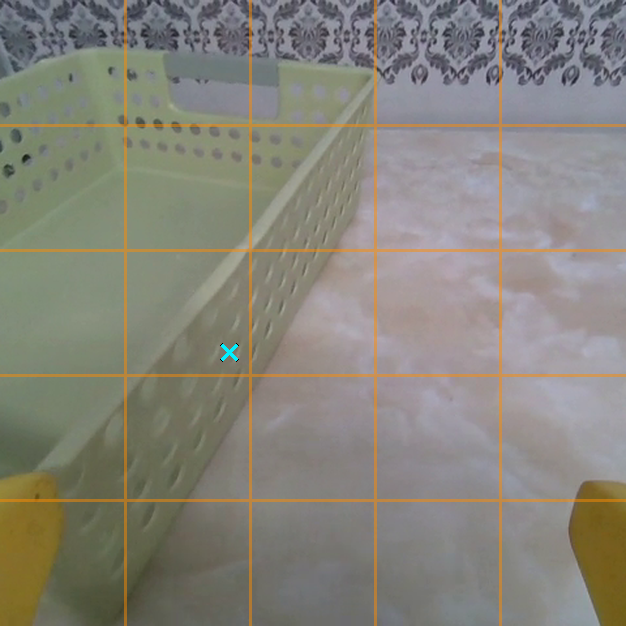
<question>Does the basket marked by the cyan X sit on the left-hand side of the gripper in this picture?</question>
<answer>Yes</answer>
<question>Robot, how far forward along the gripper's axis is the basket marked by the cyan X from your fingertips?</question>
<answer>8.3 centimetres</answer>
